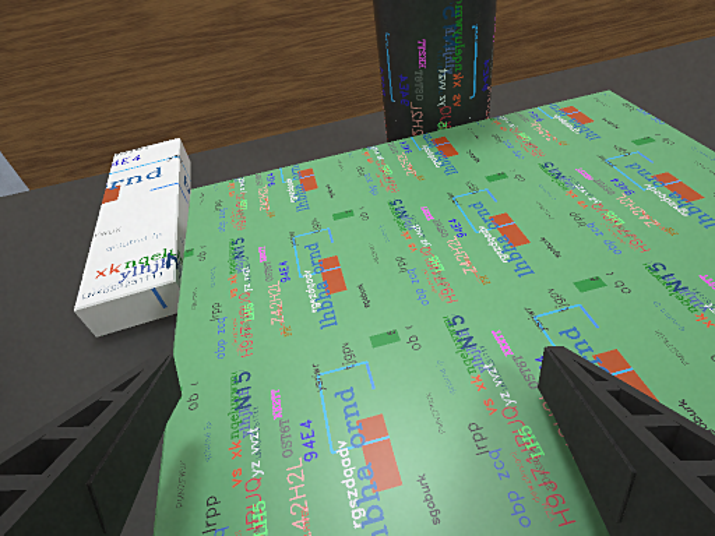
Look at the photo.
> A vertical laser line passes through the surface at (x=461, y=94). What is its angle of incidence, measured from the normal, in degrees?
90 degrees
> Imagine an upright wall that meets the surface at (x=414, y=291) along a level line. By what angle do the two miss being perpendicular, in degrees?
0 degrees
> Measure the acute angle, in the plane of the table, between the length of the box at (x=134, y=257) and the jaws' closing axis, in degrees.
75 degrees
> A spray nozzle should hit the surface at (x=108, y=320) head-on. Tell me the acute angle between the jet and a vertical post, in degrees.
90 degrees
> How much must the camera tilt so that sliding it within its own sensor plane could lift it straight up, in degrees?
43 degrees
